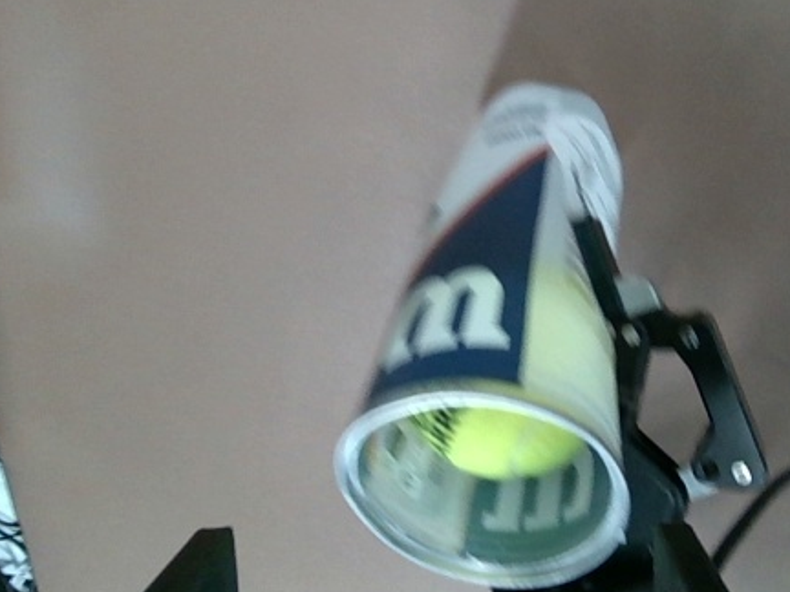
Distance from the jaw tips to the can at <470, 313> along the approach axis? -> 3.5 cm
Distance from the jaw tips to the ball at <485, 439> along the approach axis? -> 4.7 cm
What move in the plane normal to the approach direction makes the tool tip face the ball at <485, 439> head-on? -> 0.9 cm to the right; 0.7 cm up
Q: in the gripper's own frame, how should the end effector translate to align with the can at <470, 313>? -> 0.5 cm to the right; 4.7 cm up
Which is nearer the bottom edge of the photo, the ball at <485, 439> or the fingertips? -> the fingertips
